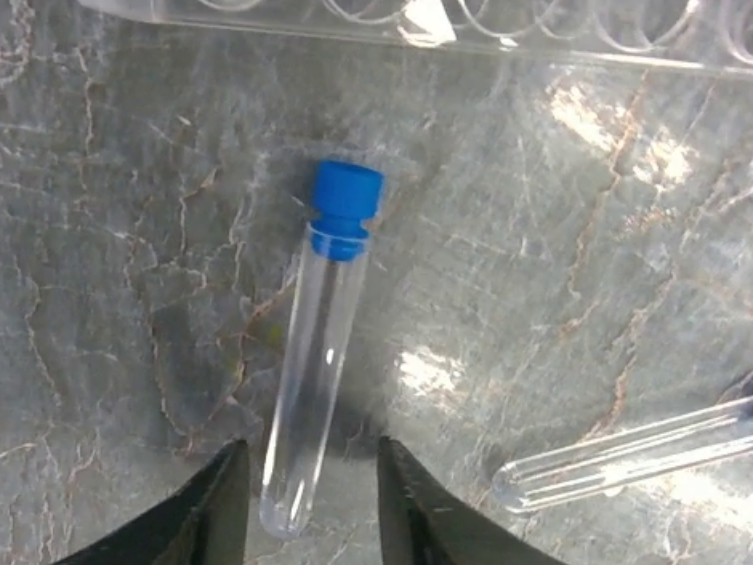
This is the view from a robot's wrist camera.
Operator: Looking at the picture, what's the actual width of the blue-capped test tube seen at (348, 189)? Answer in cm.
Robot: 1.3
